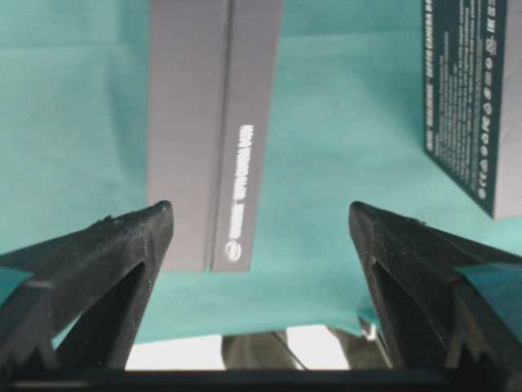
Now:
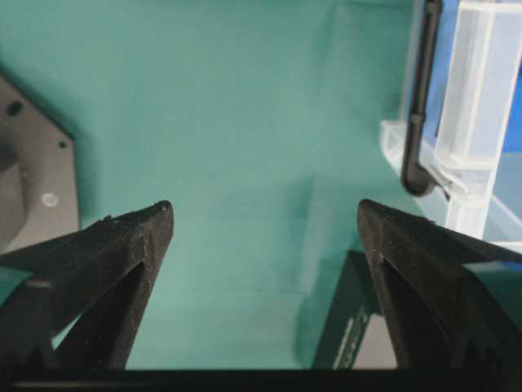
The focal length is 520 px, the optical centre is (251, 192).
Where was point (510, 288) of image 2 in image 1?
on the gripper
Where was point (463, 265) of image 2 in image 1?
on the gripper
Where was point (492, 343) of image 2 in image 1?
on the gripper
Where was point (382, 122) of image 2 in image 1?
out of view
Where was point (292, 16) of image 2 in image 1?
out of view
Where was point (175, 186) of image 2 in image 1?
out of view
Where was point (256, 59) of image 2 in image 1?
out of view
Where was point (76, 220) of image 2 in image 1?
out of view
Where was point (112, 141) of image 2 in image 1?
out of view
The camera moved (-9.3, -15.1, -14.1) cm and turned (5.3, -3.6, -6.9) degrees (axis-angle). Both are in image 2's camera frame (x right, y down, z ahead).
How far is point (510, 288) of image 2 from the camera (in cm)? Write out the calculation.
Match in image 1: it moves with the camera, so can't triangulate
Depth by eye ≈ 9.2 cm
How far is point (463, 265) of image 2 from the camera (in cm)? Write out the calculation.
Match in image 1: it moves with the camera, so can't triangulate
Depth by eye ≈ 10.2 cm
